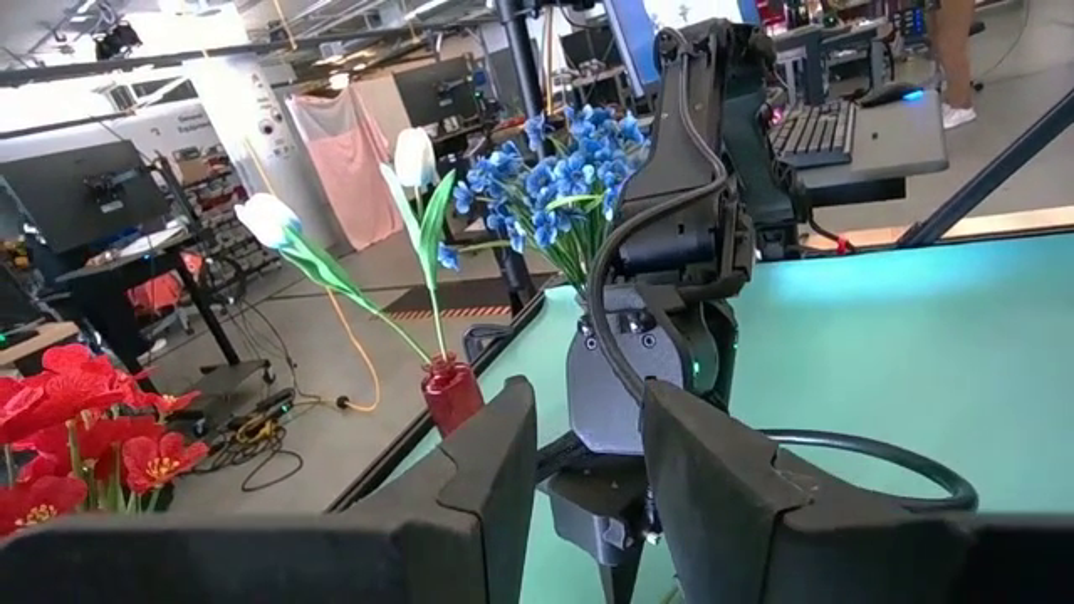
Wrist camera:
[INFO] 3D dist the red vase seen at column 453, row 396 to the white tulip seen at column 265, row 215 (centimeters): 22.6
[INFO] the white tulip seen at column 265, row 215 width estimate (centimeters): 3.6
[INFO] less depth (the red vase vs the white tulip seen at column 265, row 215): white tulip
